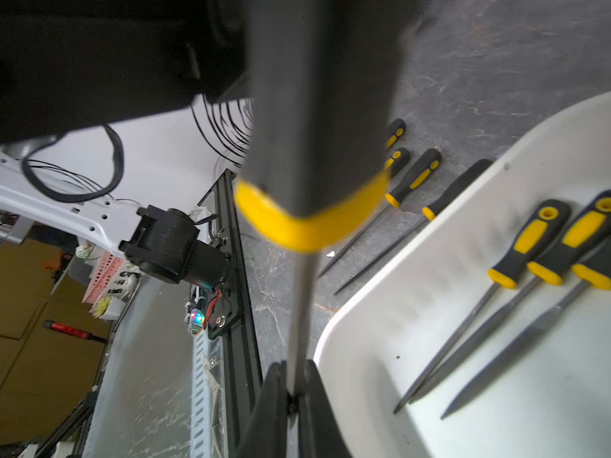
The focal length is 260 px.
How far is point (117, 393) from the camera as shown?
502mm

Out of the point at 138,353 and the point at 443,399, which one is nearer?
the point at 443,399

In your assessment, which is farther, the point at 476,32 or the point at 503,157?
the point at 476,32

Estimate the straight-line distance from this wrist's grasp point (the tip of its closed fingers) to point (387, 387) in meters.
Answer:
0.137

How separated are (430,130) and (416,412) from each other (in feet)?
0.817

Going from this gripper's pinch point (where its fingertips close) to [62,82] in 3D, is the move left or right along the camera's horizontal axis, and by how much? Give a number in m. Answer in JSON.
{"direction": "left", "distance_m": 0.048}

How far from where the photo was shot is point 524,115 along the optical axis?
228 millimetres

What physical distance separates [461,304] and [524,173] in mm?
91

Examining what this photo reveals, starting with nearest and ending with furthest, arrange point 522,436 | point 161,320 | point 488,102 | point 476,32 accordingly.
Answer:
point 522,436, point 488,102, point 476,32, point 161,320

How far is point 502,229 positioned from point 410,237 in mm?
72

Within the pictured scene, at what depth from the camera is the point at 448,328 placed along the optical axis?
192 millimetres

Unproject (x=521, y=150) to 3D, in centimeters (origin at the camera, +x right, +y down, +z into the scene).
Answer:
(12.3, -4.2, 15.3)

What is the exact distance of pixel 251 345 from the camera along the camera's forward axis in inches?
12.40

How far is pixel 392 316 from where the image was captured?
0.656 ft

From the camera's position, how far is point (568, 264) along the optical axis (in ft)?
0.519

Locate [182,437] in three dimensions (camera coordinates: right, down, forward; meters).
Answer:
(-0.158, 0.250, 0.320)

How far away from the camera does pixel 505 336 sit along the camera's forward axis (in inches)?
6.72

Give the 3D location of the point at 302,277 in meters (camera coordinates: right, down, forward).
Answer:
(-0.001, 0.011, 0.061)

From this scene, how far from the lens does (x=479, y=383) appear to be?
0.168m

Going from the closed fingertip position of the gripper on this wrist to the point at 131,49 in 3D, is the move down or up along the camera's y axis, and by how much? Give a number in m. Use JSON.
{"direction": "up", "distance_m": 0.092}

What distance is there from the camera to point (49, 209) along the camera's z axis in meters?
0.278

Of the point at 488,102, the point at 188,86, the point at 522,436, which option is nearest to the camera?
the point at 188,86

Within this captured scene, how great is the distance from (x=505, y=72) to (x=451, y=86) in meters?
0.049

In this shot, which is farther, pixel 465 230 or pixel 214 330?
pixel 214 330

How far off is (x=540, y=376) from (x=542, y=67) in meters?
0.239

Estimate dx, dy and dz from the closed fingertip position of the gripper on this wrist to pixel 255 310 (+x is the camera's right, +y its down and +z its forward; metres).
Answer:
(-0.064, 0.053, 0.248)

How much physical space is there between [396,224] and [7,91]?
0.262 metres
